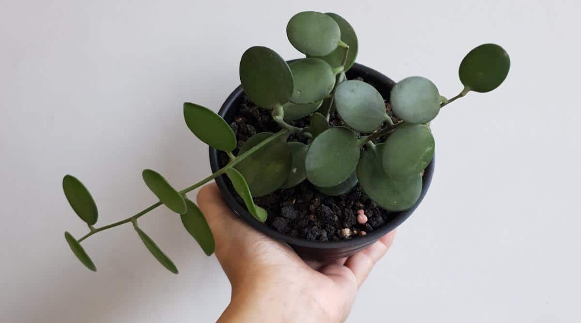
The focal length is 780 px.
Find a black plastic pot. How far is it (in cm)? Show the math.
Location: (302, 243)
Opposite edges: (209, 148), (405, 218)
Span in the image = √((405 - 209)² + (218 - 148)²) = 208 px
True span ≈ 12.4 cm
Depth = focal length · true span / span in the image = 780 · 12.4 / 208 = 46.5 cm
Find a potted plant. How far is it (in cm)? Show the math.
Location: (310, 147)
Opposite edges: (66, 238), (509, 67)
Span in the image = √((509 - 66)² + (238 - 67)²) = 475 px
True span ≈ 26.0 cm
Depth = focal length · true span / span in the image = 780 · 26.0 / 475 = 42.7 cm
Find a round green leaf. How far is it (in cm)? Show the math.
Location: (386, 183)
Opposite edges: (359, 161), (413, 205)
Span in the image = √((413 - 359)² + (205 - 161)²) = 70 px
True span ≈ 3.8 cm
Depth = focal length · true span / span in the image = 780 · 3.8 / 70 = 42.3 cm
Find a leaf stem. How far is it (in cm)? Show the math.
Location: (189, 188)
Opposite edges: (77, 240), (288, 130)
Span in the image = √((288 - 77)² + (240 - 130)²) = 238 px
True span ≈ 12.7 cm
Depth = focal length · true span / span in the image = 780 · 12.7 / 238 = 41.6 cm
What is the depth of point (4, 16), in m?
0.609
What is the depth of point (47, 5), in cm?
61.4
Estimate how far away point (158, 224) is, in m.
0.586
